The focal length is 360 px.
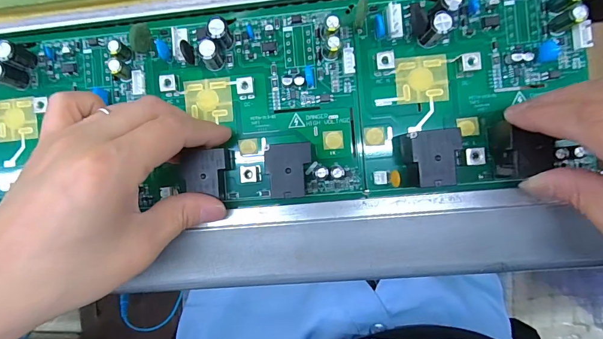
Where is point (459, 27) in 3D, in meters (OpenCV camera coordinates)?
(0.093, -0.085, 0.227)

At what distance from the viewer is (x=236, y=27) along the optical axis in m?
0.224

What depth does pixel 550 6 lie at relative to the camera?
228 mm

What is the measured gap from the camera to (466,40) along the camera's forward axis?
227 millimetres

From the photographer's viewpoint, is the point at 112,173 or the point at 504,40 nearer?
the point at 112,173

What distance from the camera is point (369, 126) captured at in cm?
22.6

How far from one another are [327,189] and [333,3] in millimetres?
115

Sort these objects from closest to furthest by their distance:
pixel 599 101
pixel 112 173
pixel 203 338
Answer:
1. pixel 112 173
2. pixel 599 101
3. pixel 203 338

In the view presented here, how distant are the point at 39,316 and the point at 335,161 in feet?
0.554

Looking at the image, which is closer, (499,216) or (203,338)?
(499,216)

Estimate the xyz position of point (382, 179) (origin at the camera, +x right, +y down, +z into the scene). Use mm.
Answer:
(47, 6, 222)

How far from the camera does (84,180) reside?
136 millimetres

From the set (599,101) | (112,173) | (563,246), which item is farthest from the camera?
(563,246)

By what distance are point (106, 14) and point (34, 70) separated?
0.062 m

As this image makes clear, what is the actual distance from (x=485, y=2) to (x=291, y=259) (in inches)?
7.50

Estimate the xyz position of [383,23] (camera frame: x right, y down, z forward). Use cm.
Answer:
(4.8, -8.8, 22.4)

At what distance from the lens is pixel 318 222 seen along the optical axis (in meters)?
0.216

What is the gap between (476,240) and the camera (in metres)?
0.214

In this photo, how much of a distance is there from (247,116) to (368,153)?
78 mm

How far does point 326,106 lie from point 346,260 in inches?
3.69

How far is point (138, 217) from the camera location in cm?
16.1

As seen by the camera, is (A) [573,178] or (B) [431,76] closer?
(A) [573,178]

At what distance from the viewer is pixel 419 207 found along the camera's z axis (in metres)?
0.220
